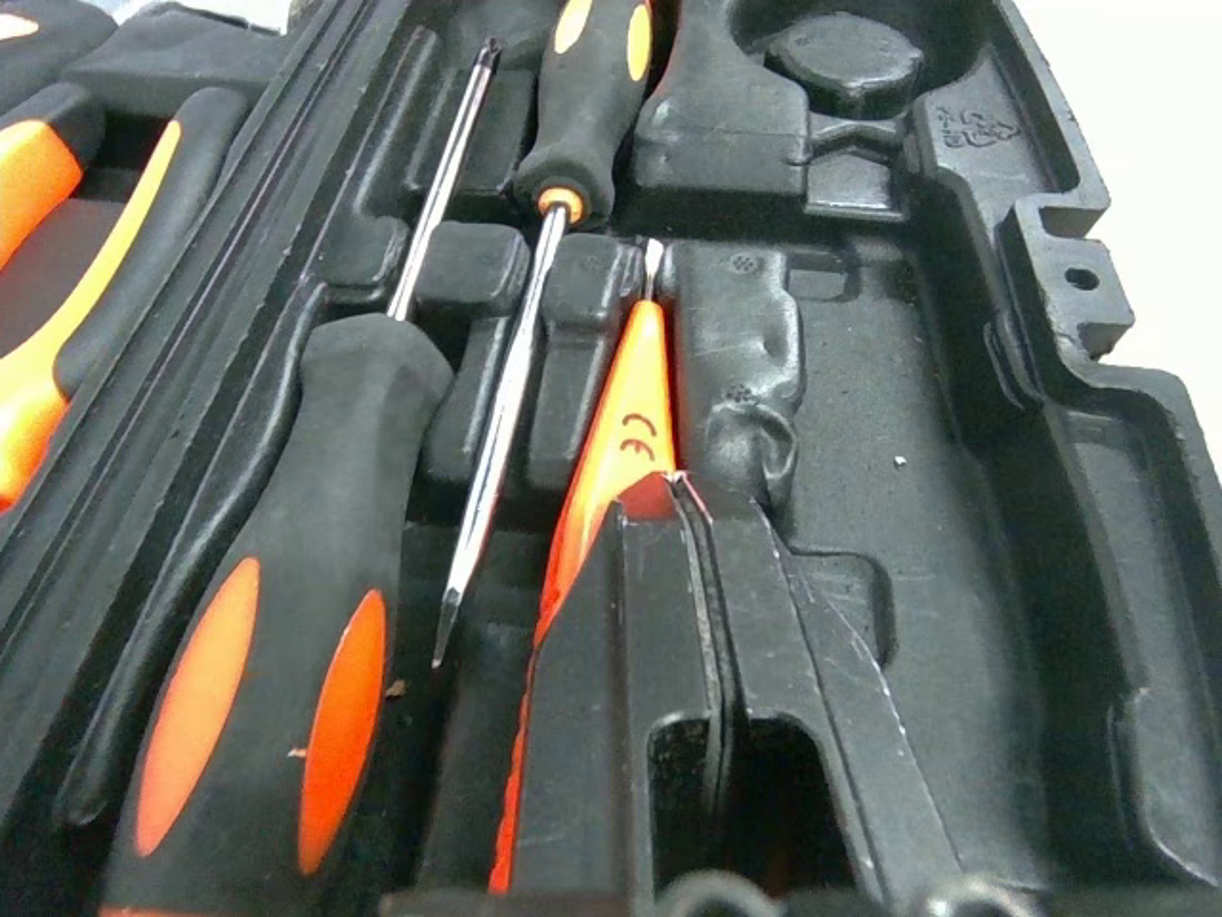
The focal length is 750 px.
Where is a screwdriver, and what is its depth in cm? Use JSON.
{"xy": [235, 820], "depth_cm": 7.9}
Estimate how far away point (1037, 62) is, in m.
0.153
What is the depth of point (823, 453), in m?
0.129
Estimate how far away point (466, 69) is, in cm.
17.8
